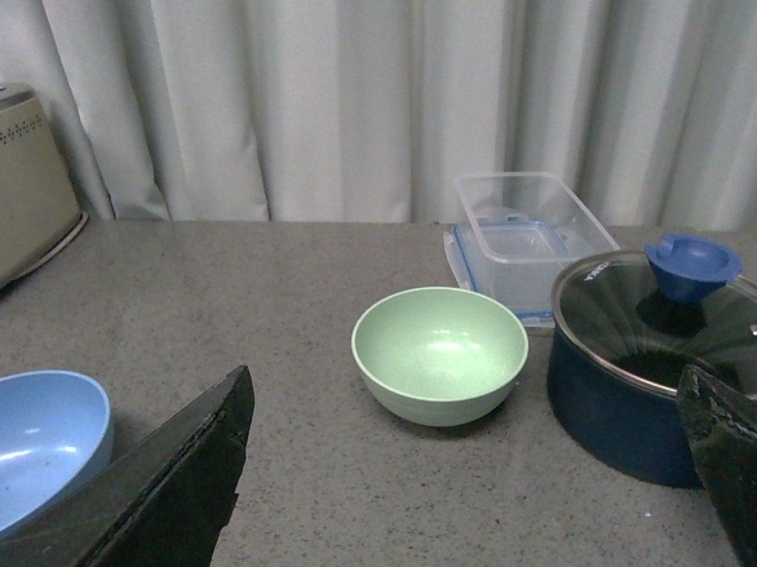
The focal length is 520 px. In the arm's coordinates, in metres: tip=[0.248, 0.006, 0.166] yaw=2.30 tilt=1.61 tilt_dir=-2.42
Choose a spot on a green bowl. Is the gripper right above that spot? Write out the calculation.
Green bowl: pixel (441, 353)
Where the gripper would land: below the image
Gap right in the image ≈ 0.011 m
Gap up in the image ≈ 0.287 m
Image right, in the arm's axes = (cos(yaw), sin(yaw)) = (cos(2.30), sin(2.30)) = (-0.666, 0.746)
Image up, in the arm's axes = (-sin(yaw), cos(yaw)) = (-0.746, -0.666)
Move = gap right · image right + gap up · image up = 0.011 · (-0.666, 0.746) + 0.287 · (-0.746, -0.666) = (-0.221, -0.183) m
New position = tip + move = (0.248, 0.006) + (-0.221, -0.183) = (0.027, -0.177) m
Distance to move = √((-0.221)² + (-0.183)²) = 0.287 m
Lined up (within 0.02 m)? 0.287 ≥ 0.02, so no
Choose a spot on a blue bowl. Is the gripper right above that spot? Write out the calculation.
Blue bowl: pixel (56, 428)
Where the gripper would land: below the image
Gap right in the image ≈ -0.280 m
Gap up in the image ≈ 0.201 m
Image right, in the arm's axes = (cos(yaw), sin(yaw)) = (cos(2.30), sin(2.30)) = (-0.666, 0.746)
Image up, in the arm's axes = (-sin(yaw), cos(yaw)) = (-0.746, -0.666)
Move = gap right · image right + gap up · image up = -0.280 · (-0.666, 0.746) + 0.201 · (-0.746, -0.666) = (0.037, -0.343) m
New position = tip + move = (0.248, 0.006) + (0.037, -0.343) = (0.285, -0.337) m
Distance to move = √(0.037² + (-0.343)²) = 0.345 m
Lined up (within 0.02 m)? 0.345 ≥ 0.02, so no
